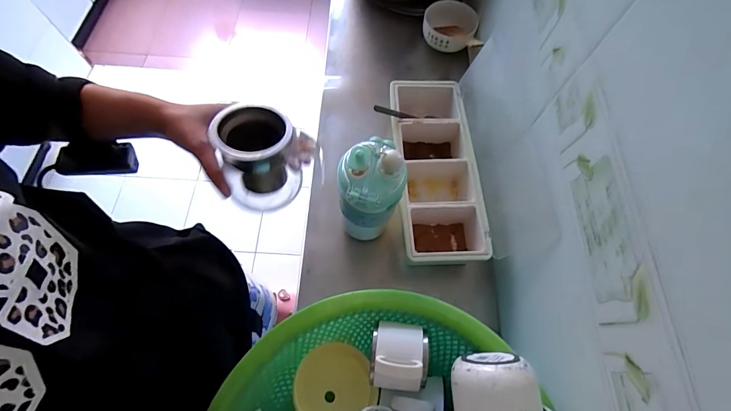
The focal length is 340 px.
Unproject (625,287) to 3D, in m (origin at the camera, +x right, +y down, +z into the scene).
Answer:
(0.206, 0.065, 0.267)

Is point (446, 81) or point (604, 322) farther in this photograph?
point (446, 81)

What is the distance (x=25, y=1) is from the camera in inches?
47.15

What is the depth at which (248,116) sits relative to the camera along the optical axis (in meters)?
0.336

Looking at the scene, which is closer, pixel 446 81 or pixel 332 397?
pixel 332 397

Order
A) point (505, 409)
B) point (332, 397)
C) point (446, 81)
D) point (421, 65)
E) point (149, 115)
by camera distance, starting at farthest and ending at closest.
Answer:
point (421, 65)
point (446, 81)
point (332, 397)
point (149, 115)
point (505, 409)

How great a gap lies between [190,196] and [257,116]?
1273 millimetres

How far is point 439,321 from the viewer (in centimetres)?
36.4

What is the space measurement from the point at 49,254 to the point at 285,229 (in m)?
1.113

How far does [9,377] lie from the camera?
0.183 meters

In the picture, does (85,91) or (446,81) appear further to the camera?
(446,81)

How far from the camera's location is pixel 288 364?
37.5cm

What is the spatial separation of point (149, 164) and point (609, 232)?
1558 millimetres

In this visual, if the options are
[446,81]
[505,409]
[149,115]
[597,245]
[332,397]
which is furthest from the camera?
[446,81]

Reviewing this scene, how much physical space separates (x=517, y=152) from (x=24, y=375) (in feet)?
1.703

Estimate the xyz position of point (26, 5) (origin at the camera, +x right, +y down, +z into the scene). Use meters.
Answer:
(-1.207, -0.712, 1.197)

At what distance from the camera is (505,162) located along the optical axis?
50.0cm

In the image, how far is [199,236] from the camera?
0.468 m

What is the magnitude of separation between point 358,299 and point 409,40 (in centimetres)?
58.7

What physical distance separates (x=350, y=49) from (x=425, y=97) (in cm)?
23.1

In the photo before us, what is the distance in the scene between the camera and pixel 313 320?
35.2 centimetres

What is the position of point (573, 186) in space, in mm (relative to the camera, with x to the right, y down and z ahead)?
(213, -19, 344)

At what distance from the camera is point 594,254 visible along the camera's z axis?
11.90 inches
